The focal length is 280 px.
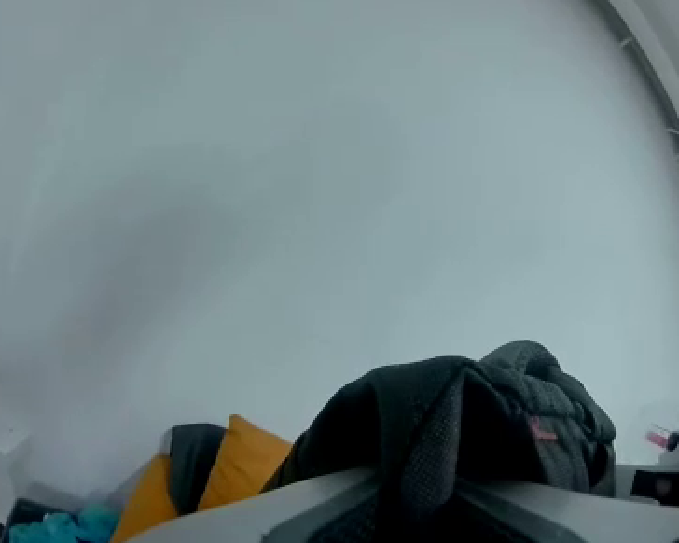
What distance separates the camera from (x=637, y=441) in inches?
30.15

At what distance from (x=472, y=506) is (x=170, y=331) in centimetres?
60.3

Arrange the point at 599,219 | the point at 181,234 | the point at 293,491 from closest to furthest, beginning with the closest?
1. the point at 293,491
2. the point at 181,234
3. the point at 599,219

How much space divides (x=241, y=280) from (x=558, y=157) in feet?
3.01

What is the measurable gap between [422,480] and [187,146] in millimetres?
632

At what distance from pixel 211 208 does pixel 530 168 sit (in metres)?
0.78

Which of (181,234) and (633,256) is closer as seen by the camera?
(181,234)

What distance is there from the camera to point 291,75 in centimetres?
55.2

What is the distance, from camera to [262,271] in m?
0.56

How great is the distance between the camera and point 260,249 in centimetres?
56.1

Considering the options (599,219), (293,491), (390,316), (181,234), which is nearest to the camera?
(293,491)

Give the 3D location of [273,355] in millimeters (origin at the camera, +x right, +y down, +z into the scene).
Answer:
(-139, 166, 571)

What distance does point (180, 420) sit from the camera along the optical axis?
538 millimetres

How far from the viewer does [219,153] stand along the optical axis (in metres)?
0.54

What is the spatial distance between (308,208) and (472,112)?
0.47 meters

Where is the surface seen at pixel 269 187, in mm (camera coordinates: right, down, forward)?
(-136, -161, 558)

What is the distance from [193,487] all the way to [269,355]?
315mm

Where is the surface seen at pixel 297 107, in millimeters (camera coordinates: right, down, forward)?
(-94, -328, 559)

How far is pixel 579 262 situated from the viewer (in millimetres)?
705

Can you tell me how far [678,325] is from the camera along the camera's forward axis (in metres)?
0.87

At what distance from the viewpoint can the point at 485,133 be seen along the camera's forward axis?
0.64 meters

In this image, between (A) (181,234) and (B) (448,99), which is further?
(B) (448,99)

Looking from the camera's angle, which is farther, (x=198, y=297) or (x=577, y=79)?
(x=577, y=79)
